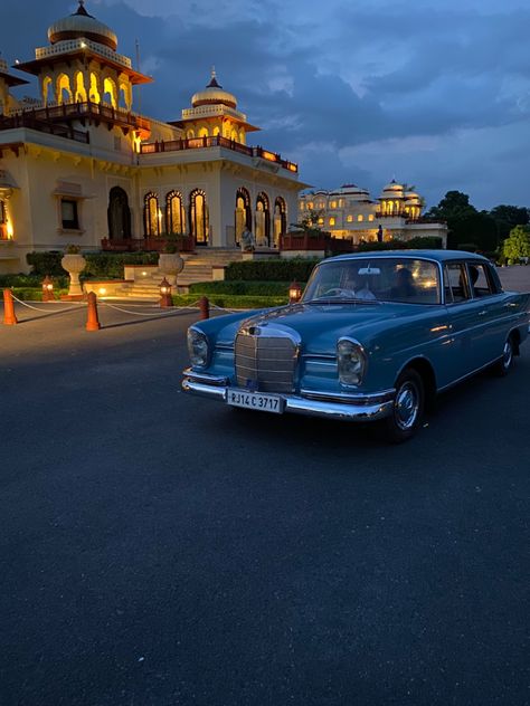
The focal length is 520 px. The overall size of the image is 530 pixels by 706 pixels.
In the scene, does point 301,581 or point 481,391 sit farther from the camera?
point 481,391

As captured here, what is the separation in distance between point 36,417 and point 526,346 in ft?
25.6

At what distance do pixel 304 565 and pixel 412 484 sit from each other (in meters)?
1.27

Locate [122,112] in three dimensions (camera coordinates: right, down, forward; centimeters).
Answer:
(-800, -1352, 2917)

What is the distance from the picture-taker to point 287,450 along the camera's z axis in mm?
4336

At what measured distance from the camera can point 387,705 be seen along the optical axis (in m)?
1.88

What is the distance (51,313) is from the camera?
583 inches

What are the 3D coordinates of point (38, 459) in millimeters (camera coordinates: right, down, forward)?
(-1854, 875, 4258)

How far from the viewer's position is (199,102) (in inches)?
1383

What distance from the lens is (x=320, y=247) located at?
23.7m

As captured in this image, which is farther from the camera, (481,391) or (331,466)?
(481,391)

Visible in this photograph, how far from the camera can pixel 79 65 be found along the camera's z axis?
1126 inches

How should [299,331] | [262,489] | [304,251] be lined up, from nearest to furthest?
[262,489]
[299,331]
[304,251]

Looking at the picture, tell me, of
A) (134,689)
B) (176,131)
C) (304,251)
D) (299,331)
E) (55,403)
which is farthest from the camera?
(176,131)

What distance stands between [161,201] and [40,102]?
982cm

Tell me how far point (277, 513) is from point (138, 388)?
374 centimetres

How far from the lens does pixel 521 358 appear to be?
26.8 ft

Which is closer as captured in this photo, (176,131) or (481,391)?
(481,391)

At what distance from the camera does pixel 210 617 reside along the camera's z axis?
234 centimetres

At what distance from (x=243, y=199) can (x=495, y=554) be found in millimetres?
31839

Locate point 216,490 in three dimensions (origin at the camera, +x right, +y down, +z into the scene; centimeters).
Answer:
(-34, 96, 361)

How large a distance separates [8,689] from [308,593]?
1.30m

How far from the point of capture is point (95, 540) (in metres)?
3.01
